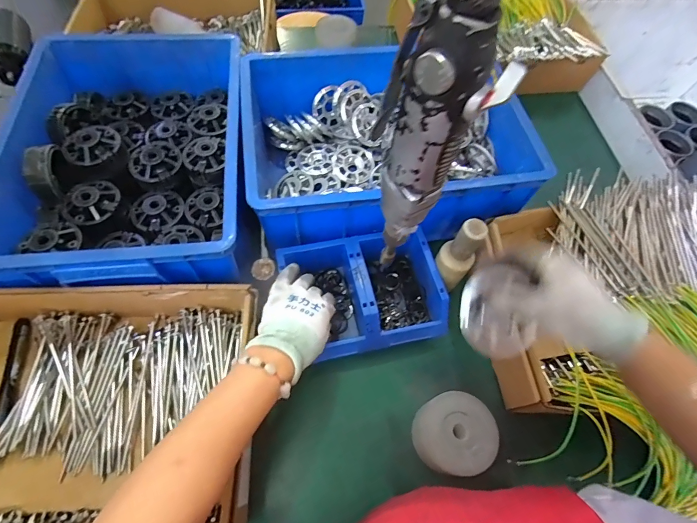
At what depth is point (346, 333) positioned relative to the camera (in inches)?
20.99

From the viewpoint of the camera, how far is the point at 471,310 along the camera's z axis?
0.355 m

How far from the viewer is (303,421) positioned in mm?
481

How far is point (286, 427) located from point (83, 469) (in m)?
0.220

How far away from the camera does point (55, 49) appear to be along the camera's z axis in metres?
0.571

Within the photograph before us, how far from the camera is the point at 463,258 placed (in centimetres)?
47.4

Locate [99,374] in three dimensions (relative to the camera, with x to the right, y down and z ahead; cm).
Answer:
(-30.0, 13.6, 44.3)

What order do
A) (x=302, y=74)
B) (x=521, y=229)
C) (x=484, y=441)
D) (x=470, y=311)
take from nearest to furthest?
(x=470, y=311)
(x=484, y=441)
(x=521, y=229)
(x=302, y=74)

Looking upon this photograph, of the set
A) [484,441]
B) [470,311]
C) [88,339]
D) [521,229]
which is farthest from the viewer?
[521,229]

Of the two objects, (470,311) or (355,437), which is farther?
(355,437)

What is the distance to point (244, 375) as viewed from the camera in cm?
34.8

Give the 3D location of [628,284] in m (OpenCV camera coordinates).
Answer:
(0.382, 0.032, 0.501)

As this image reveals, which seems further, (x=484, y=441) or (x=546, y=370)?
(x=546, y=370)

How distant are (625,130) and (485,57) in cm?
72.2

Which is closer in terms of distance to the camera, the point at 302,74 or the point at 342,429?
the point at 342,429

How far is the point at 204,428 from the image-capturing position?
0.304 m

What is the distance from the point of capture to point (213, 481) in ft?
0.962

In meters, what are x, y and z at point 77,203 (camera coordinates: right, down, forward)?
(-0.354, -0.075, 0.480)

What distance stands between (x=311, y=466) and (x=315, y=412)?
0.209 ft

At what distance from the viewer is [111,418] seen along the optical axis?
41.9 centimetres

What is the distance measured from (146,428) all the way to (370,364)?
11.18 inches

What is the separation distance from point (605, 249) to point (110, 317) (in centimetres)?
68.2

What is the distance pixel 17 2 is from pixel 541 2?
1.150 metres
